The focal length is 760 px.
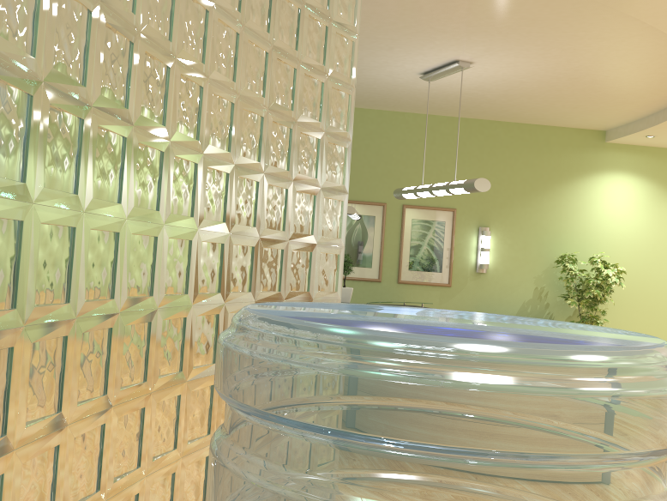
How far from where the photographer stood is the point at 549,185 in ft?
32.8

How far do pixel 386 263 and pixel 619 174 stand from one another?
3.32 meters

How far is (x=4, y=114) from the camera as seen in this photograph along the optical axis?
1107 mm

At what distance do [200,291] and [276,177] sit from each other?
0.55 meters

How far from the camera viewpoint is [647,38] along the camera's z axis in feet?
20.3

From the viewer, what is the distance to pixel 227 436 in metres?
0.47

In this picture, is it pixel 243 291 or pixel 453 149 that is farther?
pixel 453 149

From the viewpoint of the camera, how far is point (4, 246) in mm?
1136

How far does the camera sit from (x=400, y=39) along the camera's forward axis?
6.61 metres

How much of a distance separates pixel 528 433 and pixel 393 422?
6cm

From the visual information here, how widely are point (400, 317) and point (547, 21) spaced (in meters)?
5.92

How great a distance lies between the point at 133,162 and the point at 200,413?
31.0 inches

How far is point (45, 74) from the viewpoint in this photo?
1.22 metres

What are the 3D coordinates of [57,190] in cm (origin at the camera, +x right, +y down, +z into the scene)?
(-48, -10, 129)

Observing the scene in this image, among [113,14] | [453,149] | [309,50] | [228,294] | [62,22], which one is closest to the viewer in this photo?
[62,22]

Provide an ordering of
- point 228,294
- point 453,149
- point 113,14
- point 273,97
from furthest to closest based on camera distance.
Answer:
point 453,149 → point 273,97 → point 228,294 → point 113,14

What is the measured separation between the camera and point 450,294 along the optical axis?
9.77 metres

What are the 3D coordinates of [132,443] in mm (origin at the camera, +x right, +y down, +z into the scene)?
(-458, 438, 1712)

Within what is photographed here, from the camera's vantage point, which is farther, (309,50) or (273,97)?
(309,50)

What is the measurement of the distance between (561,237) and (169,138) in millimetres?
8871

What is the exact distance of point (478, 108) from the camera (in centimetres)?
921

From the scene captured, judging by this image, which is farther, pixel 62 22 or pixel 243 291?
pixel 243 291

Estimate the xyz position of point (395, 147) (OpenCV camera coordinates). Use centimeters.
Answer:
(78, -131, 966)
